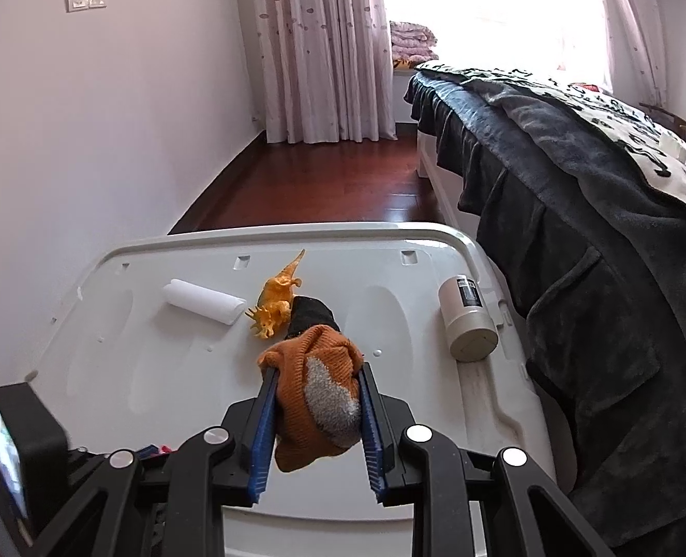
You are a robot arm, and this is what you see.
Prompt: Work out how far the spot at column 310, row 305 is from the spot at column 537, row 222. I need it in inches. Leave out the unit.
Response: 10.6

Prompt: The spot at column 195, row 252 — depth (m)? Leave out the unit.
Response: 0.451

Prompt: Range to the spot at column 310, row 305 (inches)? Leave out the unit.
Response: 11.9

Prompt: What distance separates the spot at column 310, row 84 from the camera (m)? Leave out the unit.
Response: 1.610

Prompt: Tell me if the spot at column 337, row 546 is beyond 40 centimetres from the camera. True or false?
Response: False

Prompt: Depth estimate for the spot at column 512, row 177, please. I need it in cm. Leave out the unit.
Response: 37.0

